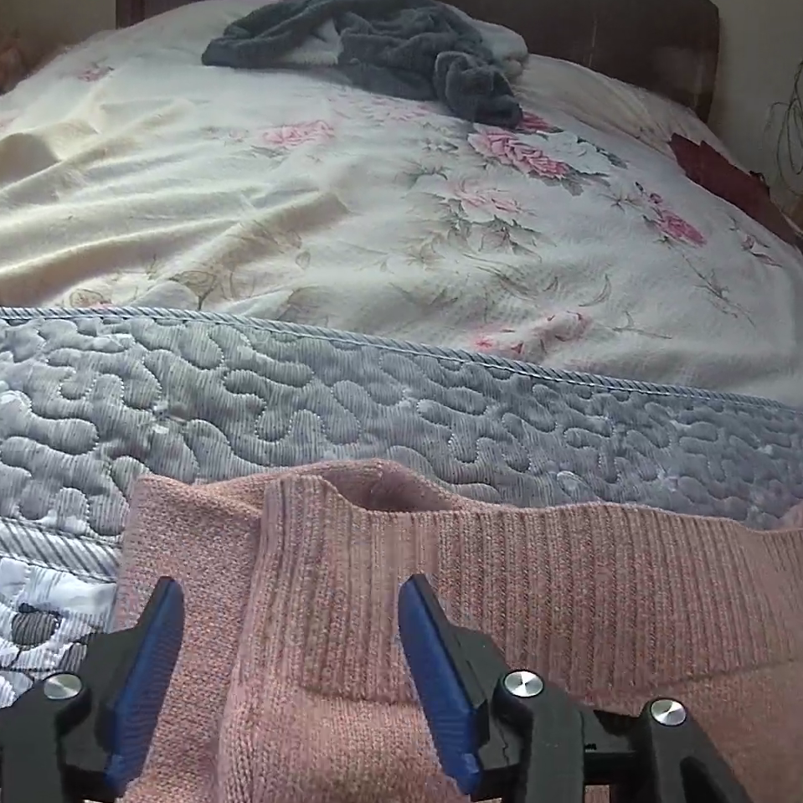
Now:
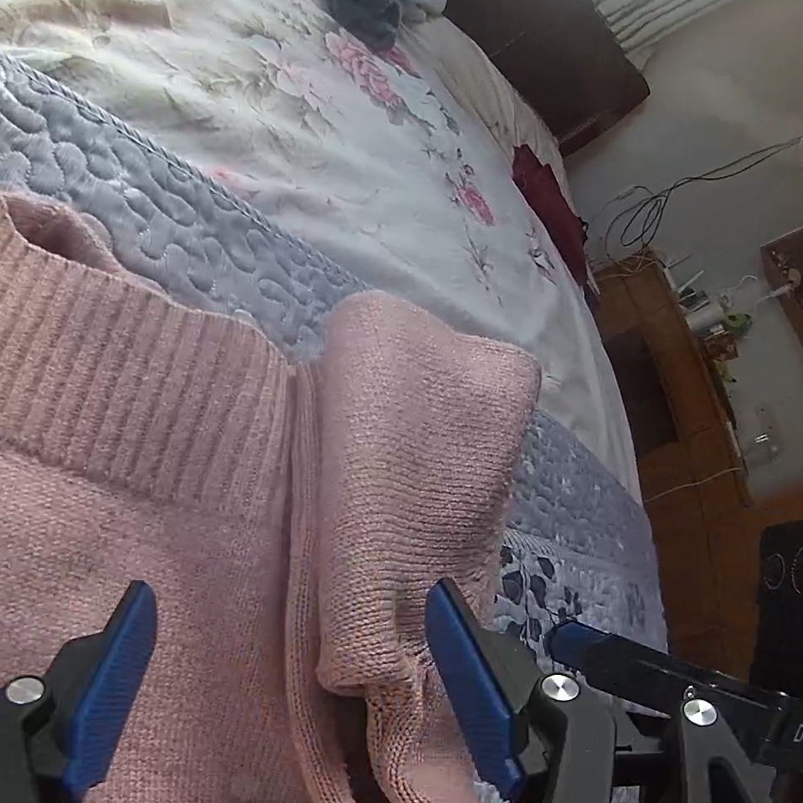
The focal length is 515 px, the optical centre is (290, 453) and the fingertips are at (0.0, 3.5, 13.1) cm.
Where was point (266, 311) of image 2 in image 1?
[582, 462]
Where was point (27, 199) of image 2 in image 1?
[344, 463]
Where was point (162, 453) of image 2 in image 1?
[569, 655]
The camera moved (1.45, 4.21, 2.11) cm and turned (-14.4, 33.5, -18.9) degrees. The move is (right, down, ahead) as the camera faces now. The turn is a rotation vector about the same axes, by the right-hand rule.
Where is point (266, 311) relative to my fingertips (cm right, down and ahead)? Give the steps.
Match in image 1: (582, 462)
Lens distortion: too large to triangulate
Estimated depth: about 29.8 cm
Right of the camera: about -1.4 cm
Down from the camera: about -8.4 cm
From the fingertips = (right, down, depth) - fingertips = (-1.4, -8.4, 29.8) - (0.0, 3.5, 13.1) = (-1.4, -11.9, 16.7) cm
Is that point where the fingertips would close? no
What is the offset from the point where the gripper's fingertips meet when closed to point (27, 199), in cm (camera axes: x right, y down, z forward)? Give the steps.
Match in image 1: (344, 463)
Lens distortion: too large to triangulate
Estimated depth: about 16.7 cm
Right of the camera: about -10.5 cm
Down from the camera: about -10.1 cm
From the fingertips = (right, down, depth) - fingertips = (-10.5, -10.1, 16.7) - (0.0, 3.5, 13.1) = (-10.5, -13.6, 3.6) cm
Is that point where the fingertips would close? no
